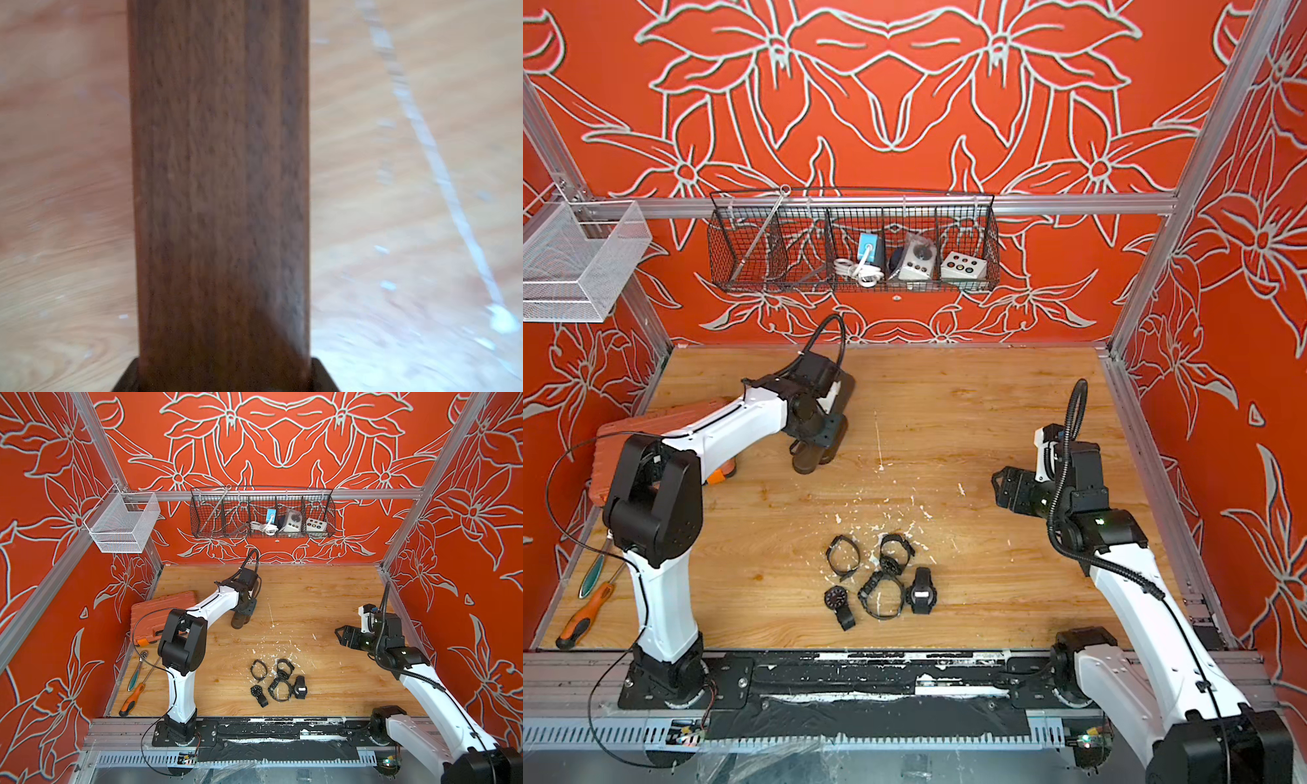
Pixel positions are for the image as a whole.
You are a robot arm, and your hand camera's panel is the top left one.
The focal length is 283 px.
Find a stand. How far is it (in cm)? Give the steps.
Location: (220, 188)
Edge pixels: (135, 222), (309, 221)
Apparent size = sqrt((309 - 135)**2 + (222 - 221)**2) = 174 px
Actual size ~ 4.7 cm
Depth = focal length * actual size / apparent size = 283 * 4.7 / 174 = 7.6 cm
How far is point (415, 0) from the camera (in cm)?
14.3
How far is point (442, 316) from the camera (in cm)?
14.8
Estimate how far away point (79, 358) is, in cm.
17.6
